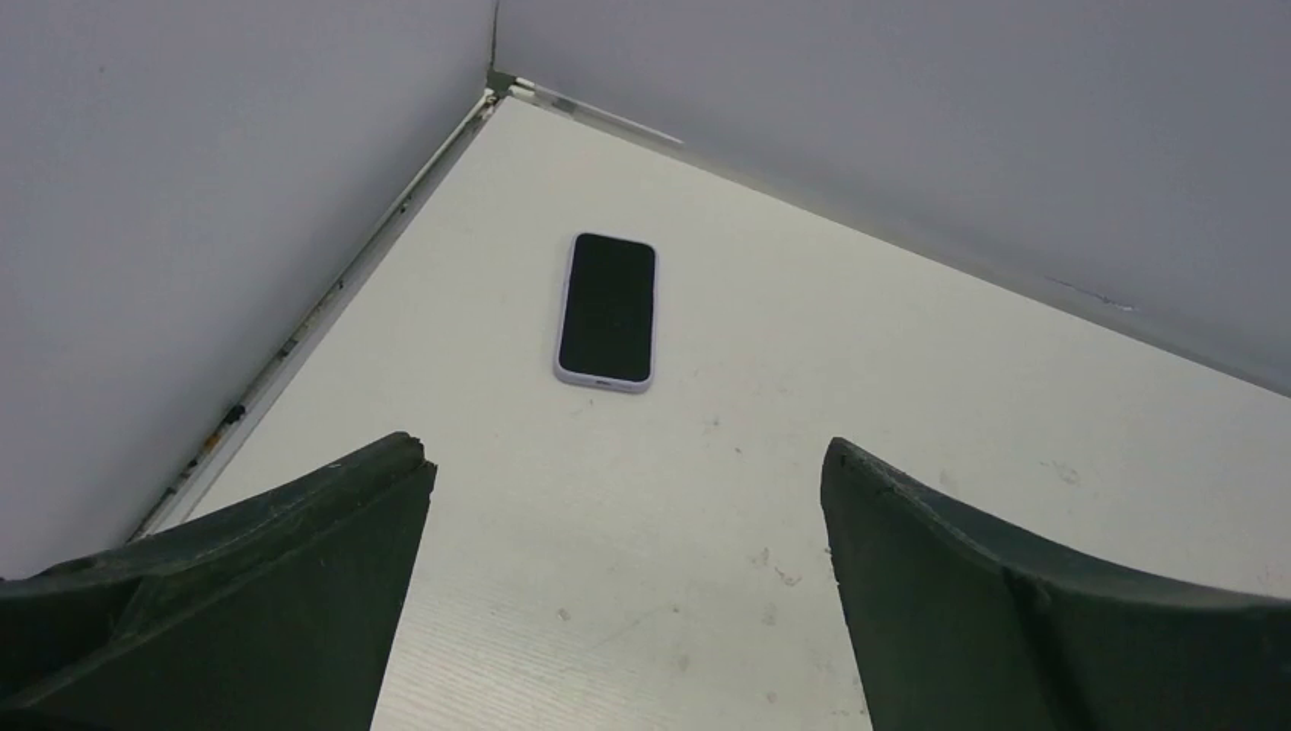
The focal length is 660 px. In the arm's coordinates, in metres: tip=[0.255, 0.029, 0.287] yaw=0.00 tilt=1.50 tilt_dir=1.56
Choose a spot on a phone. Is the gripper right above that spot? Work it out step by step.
Phone: pixel (606, 312)
Spot straight below the gripper: (519, 679)
Error right in the picture ≈ 0.035 m
Error up in the picture ≈ 0.269 m
Picture right, in the arm's axes = (cos(yaw), sin(yaw)) = (cos(0.00), sin(0.00)) = (1.000, 0.000)
Picture up, in the arm's axes = (-sin(yaw), cos(yaw)) = (0.000, 1.000)
Move = error right × picture right + error up × picture up = 0.035 × (1.000, 0.000) + 0.269 × (0.000, 1.000) = (0.035, 0.269) m
New position = tip + move = (0.255, 0.029) + (0.035, 0.269) = (0.290, 0.298) m
Distance to move = √(0.035² + 0.269²) = 0.271 m
Lined up (within 0.02 m)? 0.271 ≥ 0.02, so no
